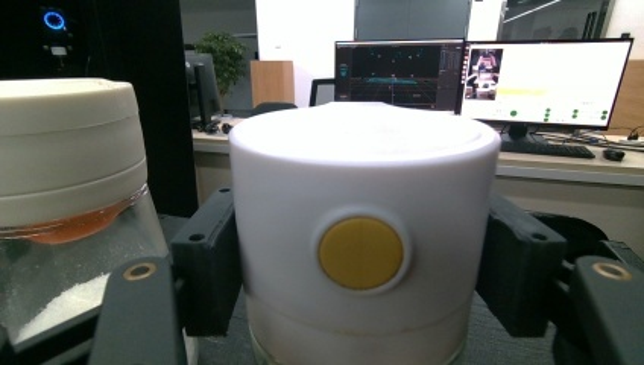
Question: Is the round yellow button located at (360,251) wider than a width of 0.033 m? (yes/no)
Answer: No

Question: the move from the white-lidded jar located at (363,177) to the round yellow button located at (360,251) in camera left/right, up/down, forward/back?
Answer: Left 0.000 m, down 0.014 m, forward 0.004 m

